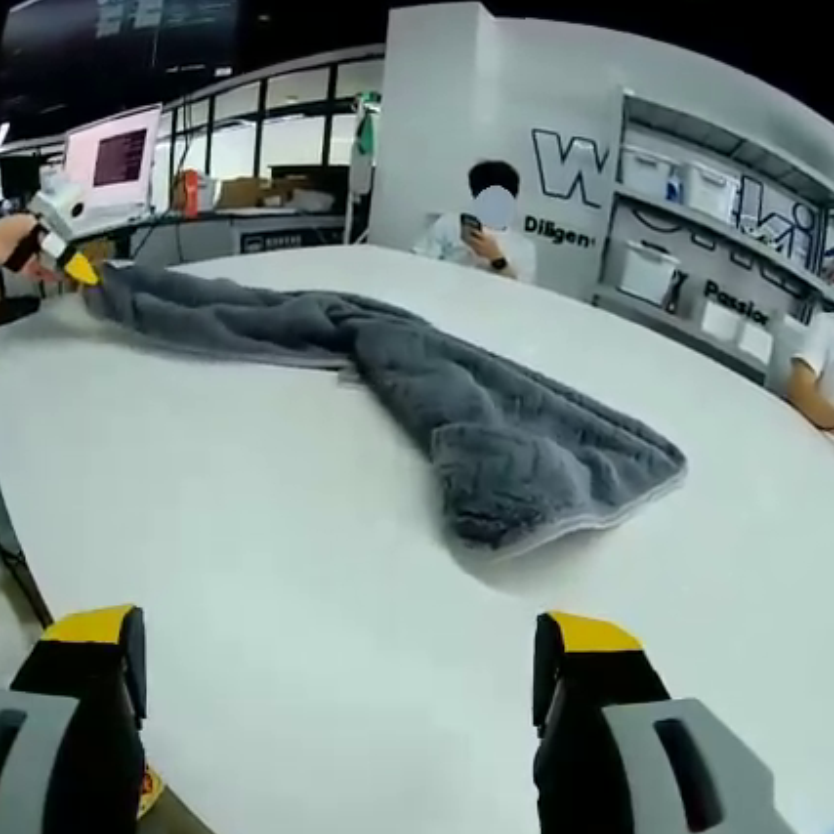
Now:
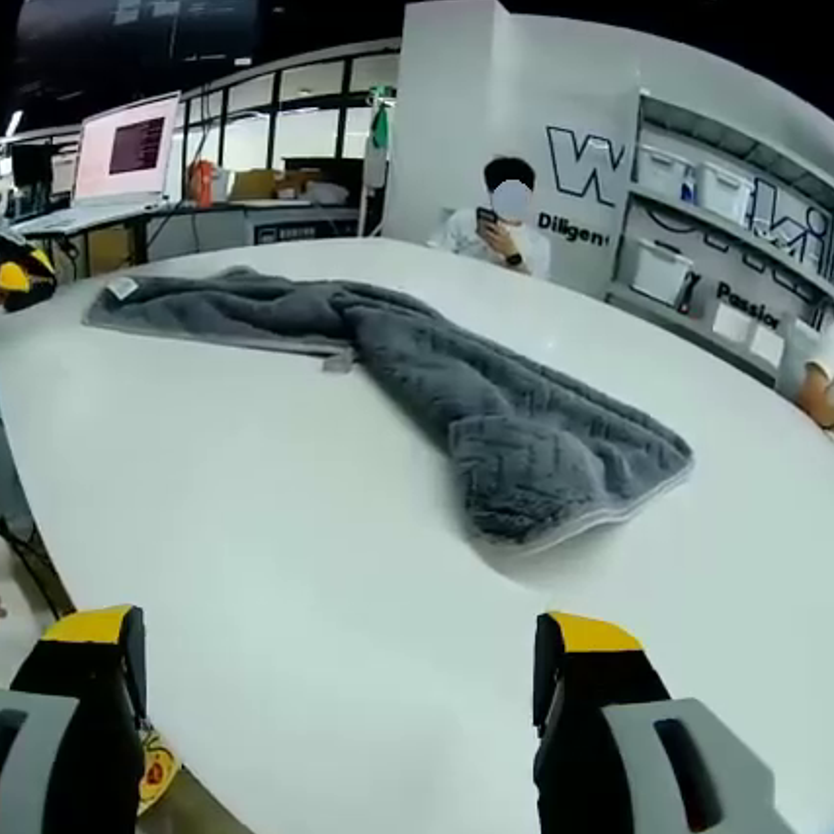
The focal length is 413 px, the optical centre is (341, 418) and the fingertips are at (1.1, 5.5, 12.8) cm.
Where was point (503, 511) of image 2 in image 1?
[480, 516]
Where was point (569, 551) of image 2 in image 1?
[543, 557]
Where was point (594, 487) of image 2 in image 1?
[575, 493]
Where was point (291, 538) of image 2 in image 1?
[275, 545]
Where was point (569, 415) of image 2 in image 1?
[560, 420]
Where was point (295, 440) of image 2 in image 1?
[282, 449]
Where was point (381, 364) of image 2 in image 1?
[375, 373]
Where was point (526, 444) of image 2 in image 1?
[505, 450]
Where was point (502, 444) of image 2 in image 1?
[482, 450]
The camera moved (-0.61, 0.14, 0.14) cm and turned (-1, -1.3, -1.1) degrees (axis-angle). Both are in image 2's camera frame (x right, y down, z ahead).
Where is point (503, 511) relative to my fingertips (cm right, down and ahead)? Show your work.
Match in image 1: (480, 516)
Lens distortion: too large to triangulate
Estimated depth ≈ 20.6 cm
Right of the camera ≈ 8.7 cm
Down from the camera ≈ 5.0 cm
Offset = (right, down, depth) - fingertips = (8.7, 5.0, 20.6) - (1.1, 5.5, 12.8) = (7.6, -0.5, 7.8) cm
Would closing now pinch that exact spot? no
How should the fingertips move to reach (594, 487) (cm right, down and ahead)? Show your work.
Match in image 1: (575, 493)
Lens distortion: too large to triangulate
Estimated depth ≈ 20.5 cm
Right of the camera ≈ 14.7 cm
Down from the camera ≈ 4.0 cm
Offset = (right, down, depth) - fingertips = (14.7, 4.0, 20.5) - (1.1, 5.5, 12.8) = (13.6, -1.5, 7.7) cm
Would closing now pinch that exact spot? no
